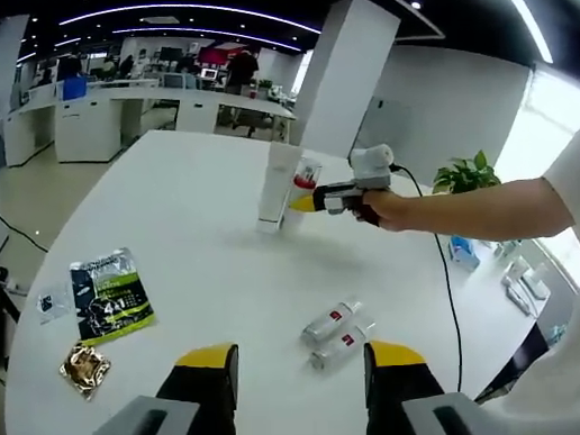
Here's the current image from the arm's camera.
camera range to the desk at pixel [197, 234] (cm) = 41.8
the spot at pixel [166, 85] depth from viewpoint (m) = 2.621
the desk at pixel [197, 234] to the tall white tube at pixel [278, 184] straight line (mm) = 175
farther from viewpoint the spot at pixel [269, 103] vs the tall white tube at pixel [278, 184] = spot at pixel [269, 103]
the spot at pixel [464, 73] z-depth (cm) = 185.7
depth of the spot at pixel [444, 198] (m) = 0.321
